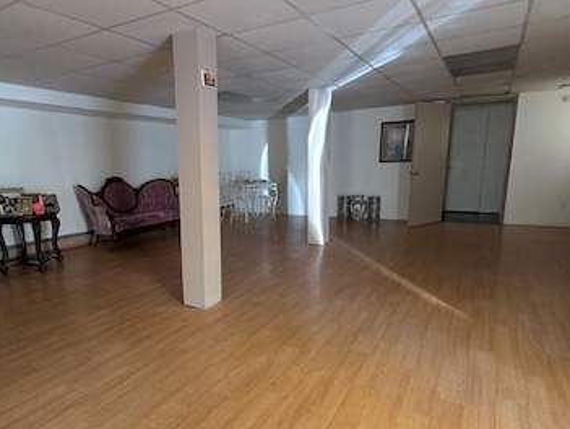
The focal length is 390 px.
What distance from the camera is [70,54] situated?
3.53 metres

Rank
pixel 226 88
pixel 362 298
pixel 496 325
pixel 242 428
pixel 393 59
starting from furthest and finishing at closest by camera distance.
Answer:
pixel 226 88 > pixel 393 59 > pixel 362 298 > pixel 496 325 > pixel 242 428

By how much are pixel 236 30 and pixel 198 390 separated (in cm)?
272

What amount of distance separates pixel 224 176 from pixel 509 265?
623 centimetres

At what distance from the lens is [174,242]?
20.6ft

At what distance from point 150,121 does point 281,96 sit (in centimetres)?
253

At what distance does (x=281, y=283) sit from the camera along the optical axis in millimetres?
4159

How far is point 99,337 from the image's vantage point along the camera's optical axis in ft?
8.87

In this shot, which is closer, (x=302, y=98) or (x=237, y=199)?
(x=302, y=98)

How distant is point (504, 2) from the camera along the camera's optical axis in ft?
10.3

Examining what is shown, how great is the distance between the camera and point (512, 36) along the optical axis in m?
4.05

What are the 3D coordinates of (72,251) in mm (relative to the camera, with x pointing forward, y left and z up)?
(5512, 3289, -574)

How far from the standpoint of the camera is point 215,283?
3490mm

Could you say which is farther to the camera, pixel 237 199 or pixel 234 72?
pixel 237 199

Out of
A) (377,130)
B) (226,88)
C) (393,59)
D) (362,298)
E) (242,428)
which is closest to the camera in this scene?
(242,428)

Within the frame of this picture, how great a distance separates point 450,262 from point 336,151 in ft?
14.2

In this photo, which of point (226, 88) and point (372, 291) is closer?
point (372, 291)

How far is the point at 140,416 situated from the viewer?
184cm

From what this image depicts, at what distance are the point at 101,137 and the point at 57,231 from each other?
6.61 feet

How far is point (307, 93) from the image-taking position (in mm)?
6321

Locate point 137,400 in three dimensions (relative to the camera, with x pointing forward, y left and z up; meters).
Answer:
(1.97, 0.83, -1.04)

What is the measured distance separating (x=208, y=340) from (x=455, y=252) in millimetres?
4122

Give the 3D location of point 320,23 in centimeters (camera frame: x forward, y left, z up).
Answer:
(328, -23, 147)
